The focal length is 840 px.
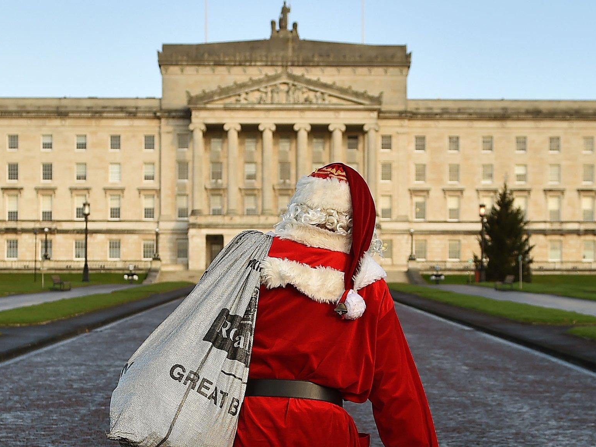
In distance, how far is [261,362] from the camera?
3990mm

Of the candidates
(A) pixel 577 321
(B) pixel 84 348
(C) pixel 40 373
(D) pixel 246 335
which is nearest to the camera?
(D) pixel 246 335

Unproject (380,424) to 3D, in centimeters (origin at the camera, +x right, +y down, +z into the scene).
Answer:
(39, 95, 398)

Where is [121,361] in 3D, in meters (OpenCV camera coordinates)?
(-3.41, 2.66, 16.25)

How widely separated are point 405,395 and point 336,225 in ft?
2.88

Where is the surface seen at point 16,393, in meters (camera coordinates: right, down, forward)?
(-4.09, 2.47, 12.18)

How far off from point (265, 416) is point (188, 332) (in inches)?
21.0

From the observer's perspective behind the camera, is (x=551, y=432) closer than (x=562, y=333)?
Yes

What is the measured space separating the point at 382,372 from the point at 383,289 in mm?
404

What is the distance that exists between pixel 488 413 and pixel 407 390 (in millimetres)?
7448

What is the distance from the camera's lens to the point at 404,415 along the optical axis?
3907 millimetres

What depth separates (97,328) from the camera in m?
23.7

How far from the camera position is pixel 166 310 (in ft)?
106

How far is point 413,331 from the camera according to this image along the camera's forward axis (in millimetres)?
23096

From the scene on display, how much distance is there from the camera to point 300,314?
404 cm

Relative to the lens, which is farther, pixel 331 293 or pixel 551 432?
pixel 551 432

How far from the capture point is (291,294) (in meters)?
4.04

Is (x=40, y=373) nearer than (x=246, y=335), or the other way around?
(x=246, y=335)

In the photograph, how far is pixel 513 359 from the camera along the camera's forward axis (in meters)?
16.8

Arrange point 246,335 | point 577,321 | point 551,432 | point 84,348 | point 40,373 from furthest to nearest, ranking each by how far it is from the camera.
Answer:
point 577,321 → point 84,348 → point 40,373 → point 551,432 → point 246,335

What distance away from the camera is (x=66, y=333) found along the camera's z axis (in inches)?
823

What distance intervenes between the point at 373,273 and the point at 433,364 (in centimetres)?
1230

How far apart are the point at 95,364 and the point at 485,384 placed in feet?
23.4
